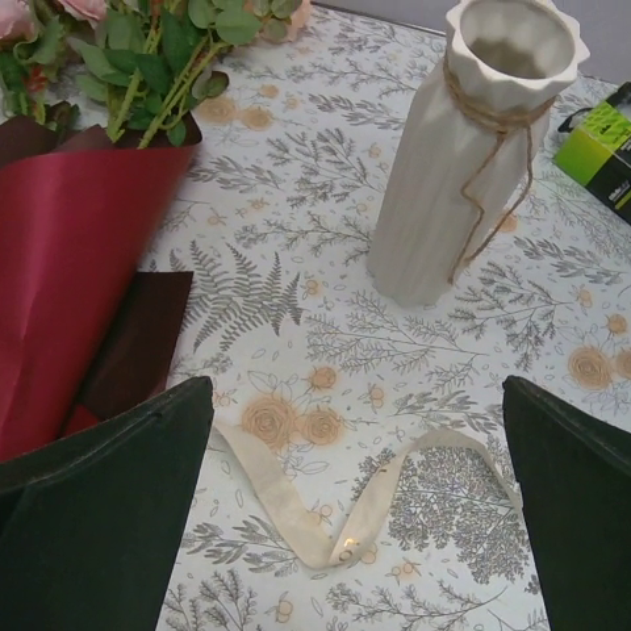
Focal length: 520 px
How far forward must the end effector still travel before its fingertips draw level with the beige ribbon at (317, 551)?
0.029 meters

The gripper needs to line up with the beige ribbon at (317, 551); what side-to-side move does that take?
left 0.029 meters

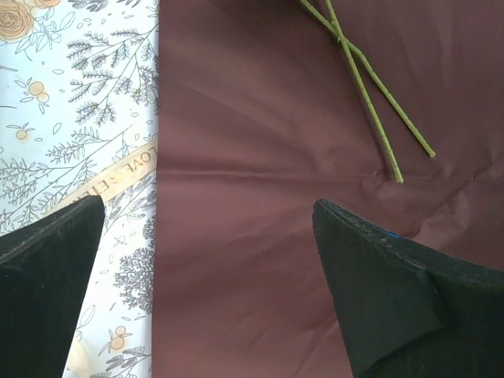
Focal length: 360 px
How far forward must the end effector still travel before its fingertips draw level with the stem at (384, 90)?
0.230 meters

The gripper needs to line up with the stem at (384, 90); what side-to-side move does that take?
right 0.192 meters

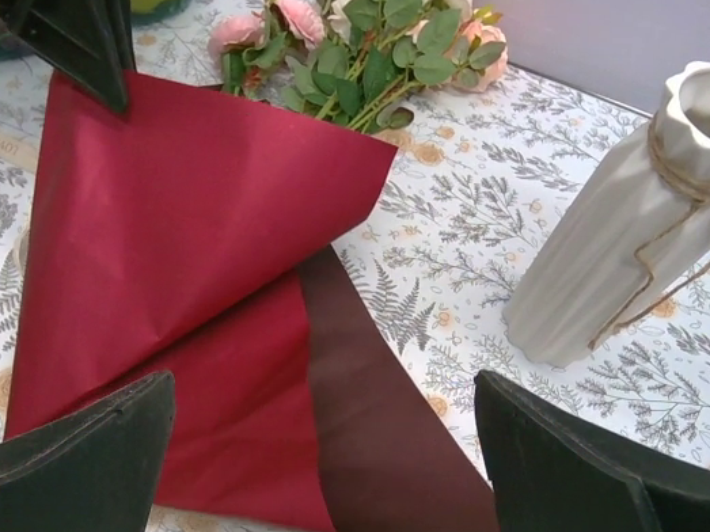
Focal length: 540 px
How far forward must the end effector still travel before its fingertips draw level with the beige ribbon at (702, 193)?
0.134 meters

The gripper needs to line up with the beige ribbon at (702, 193); what side-to-side move does that take?
right 0.187 meters

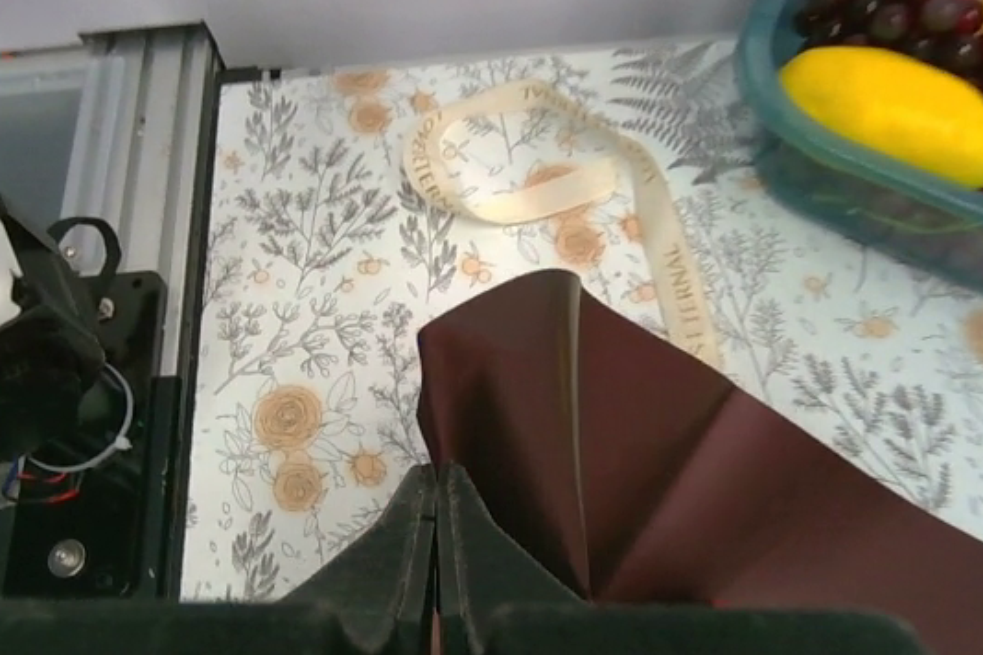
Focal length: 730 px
How far forward must the end effector still travel before its fingertips draw level with the fruit bowl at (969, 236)?
0.225 meters

The gripper needs to line up with the fruit bowl; what side-to-side move does that take?
right 0.278 meters

